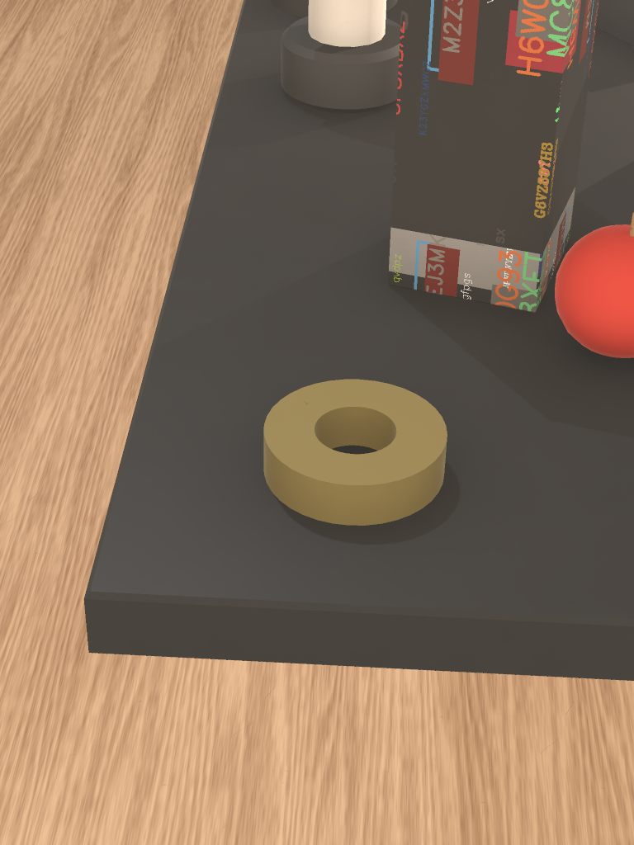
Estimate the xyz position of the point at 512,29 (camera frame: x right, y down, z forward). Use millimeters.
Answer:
(81, -163, 653)

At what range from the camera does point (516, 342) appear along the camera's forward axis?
702mm

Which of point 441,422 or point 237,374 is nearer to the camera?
point 441,422

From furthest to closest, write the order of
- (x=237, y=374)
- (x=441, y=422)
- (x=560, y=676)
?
(x=237, y=374)
(x=441, y=422)
(x=560, y=676)

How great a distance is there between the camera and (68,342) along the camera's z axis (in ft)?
6.825

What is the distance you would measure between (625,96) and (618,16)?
0.093 metres

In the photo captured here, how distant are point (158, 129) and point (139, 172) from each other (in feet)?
0.544

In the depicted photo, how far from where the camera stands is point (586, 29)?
0.693 meters

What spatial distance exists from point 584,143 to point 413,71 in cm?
22.3

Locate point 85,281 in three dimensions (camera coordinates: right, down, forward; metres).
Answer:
(-0.325, -0.198, 2.212)

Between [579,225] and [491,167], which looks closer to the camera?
[491,167]

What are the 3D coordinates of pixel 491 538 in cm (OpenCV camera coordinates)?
(6.5, 4.3, 58.9)

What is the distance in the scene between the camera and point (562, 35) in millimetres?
647

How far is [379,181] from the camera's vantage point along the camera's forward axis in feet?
2.728

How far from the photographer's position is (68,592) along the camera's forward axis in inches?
65.90

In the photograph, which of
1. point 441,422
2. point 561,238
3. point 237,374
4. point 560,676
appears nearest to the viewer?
point 560,676

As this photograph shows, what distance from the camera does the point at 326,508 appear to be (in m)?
0.592

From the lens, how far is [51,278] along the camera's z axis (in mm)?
2218

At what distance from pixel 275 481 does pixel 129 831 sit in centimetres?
89.2

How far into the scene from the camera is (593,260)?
0.665m

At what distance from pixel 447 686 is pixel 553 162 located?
3.162ft

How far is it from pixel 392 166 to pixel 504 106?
0.584 ft
